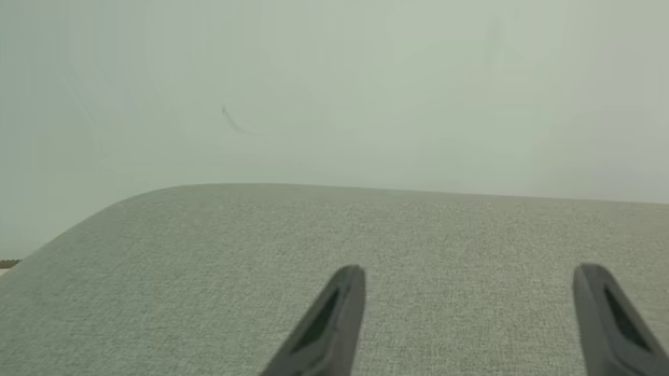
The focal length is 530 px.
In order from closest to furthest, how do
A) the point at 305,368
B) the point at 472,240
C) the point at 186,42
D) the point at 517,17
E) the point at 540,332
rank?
the point at 305,368 → the point at 540,332 → the point at 472,240 → the point at 517,17 → the point at 186,42

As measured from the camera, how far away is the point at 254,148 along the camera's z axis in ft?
2.239

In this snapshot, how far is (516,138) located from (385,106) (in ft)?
0.523

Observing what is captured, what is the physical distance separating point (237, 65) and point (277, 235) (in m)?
0.320

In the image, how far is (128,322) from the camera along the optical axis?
314 mm

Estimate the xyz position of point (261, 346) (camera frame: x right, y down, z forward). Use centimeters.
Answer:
(-3.8, 8.2, 27.7)

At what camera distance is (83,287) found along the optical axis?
361 mm

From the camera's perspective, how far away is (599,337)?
0.078m

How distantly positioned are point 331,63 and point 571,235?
36.6cm

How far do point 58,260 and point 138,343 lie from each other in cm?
14.6

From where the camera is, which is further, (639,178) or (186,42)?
(186,42)

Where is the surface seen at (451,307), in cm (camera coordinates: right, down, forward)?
(6.6, 6.7, 28.8)

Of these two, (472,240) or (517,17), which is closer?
(472,240)

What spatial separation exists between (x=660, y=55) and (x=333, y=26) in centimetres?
36.8

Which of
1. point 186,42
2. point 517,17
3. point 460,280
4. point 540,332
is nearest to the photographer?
point 540,332

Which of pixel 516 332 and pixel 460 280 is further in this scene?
pixel 460 280

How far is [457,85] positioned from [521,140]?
0.100 meters

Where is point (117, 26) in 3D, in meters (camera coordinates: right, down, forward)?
(-0.234, -0.177, 0.678)

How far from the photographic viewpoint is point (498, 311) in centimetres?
27.9

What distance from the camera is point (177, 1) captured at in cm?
65.6

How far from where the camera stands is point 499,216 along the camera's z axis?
0.401 meters

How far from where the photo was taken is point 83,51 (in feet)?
2.281

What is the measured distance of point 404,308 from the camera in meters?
0.293
